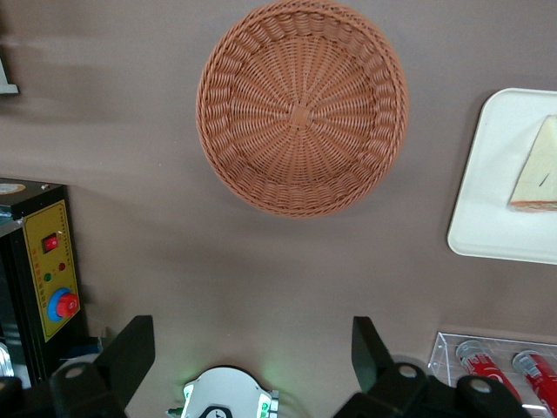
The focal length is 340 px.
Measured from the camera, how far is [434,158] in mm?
525

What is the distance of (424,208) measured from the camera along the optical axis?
0.555 meters

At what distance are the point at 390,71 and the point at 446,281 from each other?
0.378 m

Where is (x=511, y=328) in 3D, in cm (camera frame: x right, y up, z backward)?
(42.6, -21.3, -62.0)

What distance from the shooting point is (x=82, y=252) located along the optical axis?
636mm

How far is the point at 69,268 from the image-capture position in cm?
61.1

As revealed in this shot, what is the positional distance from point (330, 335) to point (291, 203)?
0.296 meters

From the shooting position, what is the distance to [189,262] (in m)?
0.625

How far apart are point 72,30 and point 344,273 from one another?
0.583 m

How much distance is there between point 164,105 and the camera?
20.88 inches

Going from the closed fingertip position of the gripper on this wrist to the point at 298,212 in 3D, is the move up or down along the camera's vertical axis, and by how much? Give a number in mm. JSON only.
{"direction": "up", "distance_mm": 53}

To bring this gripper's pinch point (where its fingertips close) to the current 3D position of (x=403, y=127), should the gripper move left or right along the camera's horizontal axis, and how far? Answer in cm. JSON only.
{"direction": "right", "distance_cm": 17.8}

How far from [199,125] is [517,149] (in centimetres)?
47.6

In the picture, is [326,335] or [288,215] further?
[326,335]

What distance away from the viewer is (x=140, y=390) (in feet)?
2.453

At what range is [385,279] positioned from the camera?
606mm

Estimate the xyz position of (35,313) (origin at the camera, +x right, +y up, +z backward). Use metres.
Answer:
(-0.397, -0.162, -0.542)

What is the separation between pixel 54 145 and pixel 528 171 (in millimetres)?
771

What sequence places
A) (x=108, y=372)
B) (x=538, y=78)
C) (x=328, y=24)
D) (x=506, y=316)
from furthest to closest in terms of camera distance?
(x=506, y=316)
(x=538, y=78)
(x=328, y=24)
(x=108, y=372)

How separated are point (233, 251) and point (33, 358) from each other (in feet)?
1.228

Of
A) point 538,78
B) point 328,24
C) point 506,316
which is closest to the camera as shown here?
point 328,24

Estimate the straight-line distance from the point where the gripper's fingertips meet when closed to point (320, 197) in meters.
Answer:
0.378

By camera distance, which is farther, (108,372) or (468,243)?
(468,243)

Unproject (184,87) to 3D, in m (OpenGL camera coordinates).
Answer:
(-0.149, 0.194, -0.518)

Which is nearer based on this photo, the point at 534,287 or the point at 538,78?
the point at 538,78

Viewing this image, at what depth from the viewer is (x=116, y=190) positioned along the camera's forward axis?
0.587 meters

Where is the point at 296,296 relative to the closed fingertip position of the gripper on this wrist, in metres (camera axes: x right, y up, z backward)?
(0.041, -0.103, -0.469)
